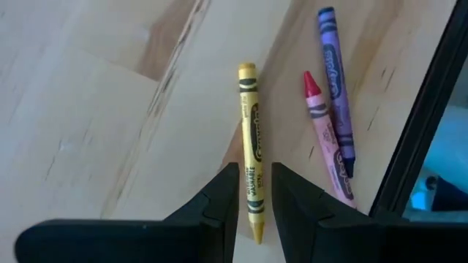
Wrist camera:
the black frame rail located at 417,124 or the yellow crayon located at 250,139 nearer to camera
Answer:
the yellow crayon
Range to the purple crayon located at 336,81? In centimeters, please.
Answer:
12.5 cm
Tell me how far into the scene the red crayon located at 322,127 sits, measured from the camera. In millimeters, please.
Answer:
126 mm
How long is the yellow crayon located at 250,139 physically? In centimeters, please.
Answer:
9.3 cm
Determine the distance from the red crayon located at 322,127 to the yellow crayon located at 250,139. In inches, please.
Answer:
1.6 in
